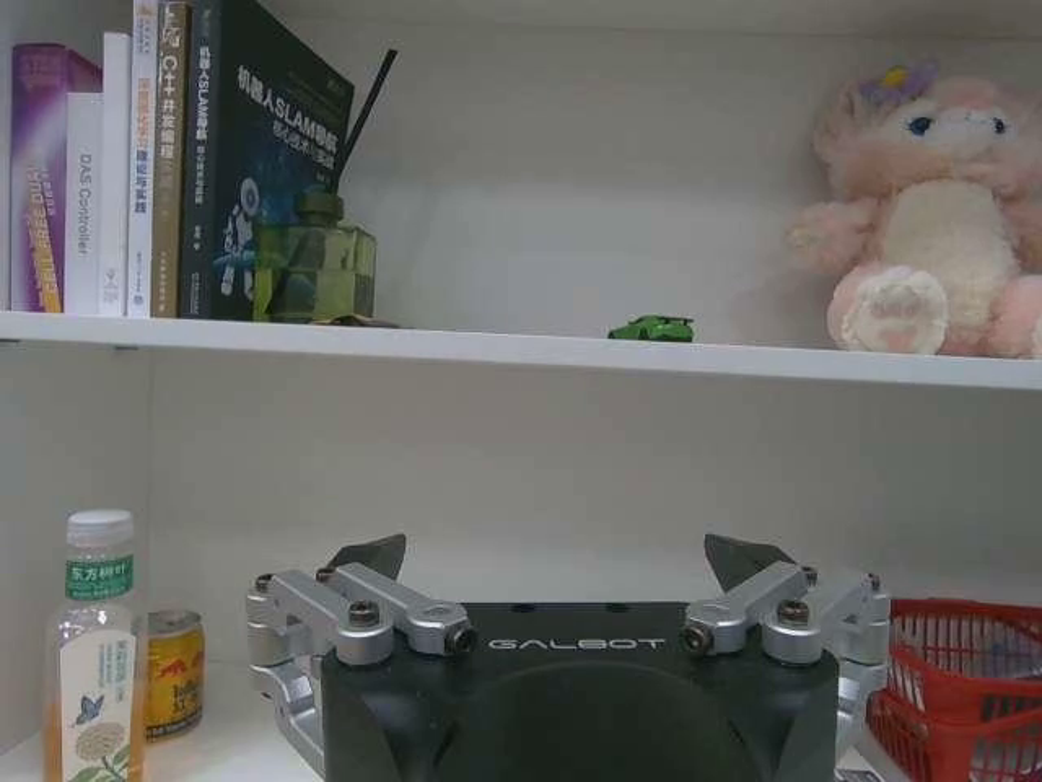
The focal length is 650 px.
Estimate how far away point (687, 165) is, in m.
0.63
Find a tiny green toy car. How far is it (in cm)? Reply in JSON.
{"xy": [648, 326], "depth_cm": 47.0}
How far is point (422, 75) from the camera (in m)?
0.64
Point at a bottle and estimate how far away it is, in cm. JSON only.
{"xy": [95, 660], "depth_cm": 44.0}
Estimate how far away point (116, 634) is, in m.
0.45
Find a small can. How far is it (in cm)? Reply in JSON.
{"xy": [175, 631], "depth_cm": 54.0}
